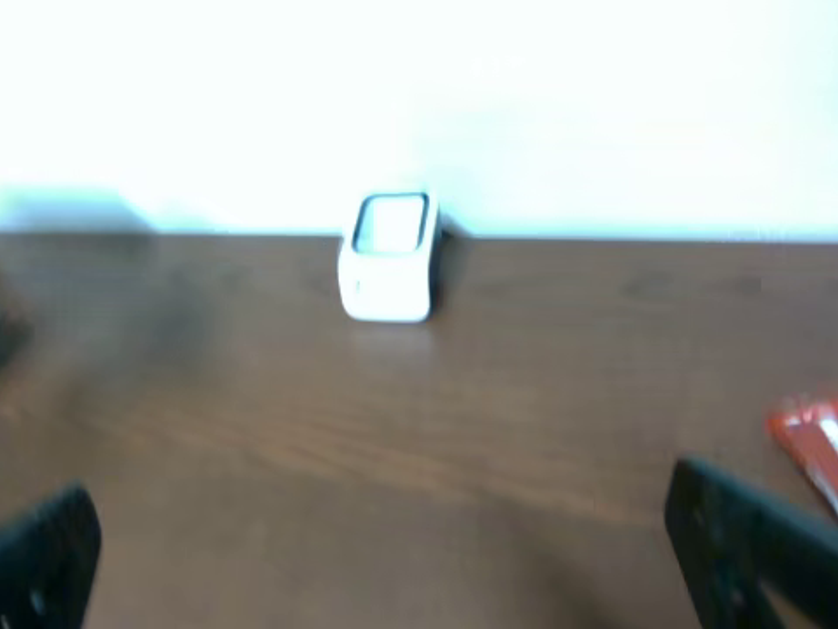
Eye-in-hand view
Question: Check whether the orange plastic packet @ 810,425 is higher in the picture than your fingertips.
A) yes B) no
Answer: A

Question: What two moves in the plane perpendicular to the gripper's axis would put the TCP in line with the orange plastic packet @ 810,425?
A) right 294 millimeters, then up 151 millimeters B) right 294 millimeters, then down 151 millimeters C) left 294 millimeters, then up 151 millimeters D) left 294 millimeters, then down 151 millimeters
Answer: B

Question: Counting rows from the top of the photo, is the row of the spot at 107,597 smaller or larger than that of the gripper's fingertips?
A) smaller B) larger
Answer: B

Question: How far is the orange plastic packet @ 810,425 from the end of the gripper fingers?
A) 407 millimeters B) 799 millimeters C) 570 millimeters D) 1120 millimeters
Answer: A

